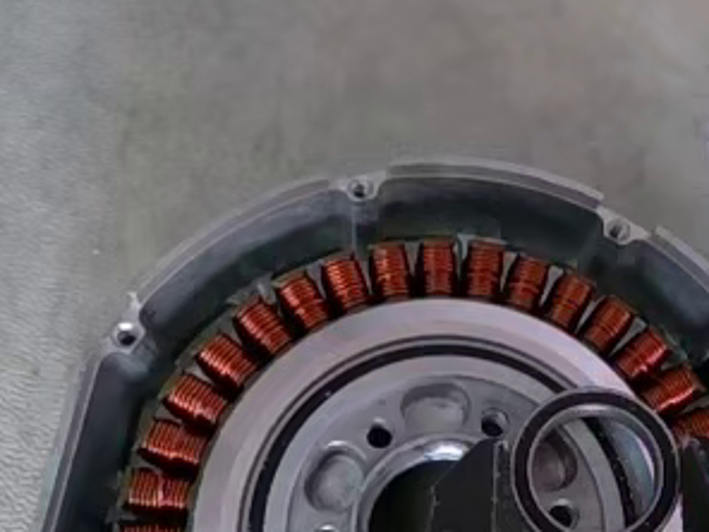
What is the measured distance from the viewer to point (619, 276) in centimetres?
12.4

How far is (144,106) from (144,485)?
0.067 m

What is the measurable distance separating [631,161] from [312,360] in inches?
2.75

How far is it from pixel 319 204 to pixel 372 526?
40mm

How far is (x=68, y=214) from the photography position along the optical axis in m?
0.146

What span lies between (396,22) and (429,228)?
52 millimetres

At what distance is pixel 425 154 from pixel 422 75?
1.5 centimetres

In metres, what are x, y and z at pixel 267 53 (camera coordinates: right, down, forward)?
(-0.014, -0.034, 0.159)

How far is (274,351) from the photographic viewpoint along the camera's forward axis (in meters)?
0.118

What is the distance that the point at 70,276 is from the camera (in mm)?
142

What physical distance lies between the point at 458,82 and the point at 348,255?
49 mm

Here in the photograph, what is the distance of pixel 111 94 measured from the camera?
0.154 metres

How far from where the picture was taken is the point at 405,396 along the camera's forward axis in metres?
0.116

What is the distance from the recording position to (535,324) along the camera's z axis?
119 millimetres

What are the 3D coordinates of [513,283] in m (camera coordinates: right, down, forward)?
(0.021, 0.002, 0.122)

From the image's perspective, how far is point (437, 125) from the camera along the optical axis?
0.510 ft

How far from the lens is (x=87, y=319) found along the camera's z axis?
0.140 m

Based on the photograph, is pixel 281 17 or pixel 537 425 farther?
pixel 281 17

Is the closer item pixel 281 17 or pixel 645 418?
pixel 645 418

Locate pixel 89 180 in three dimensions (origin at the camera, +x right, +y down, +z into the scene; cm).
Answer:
(-3.9, -1.2, 14.9)
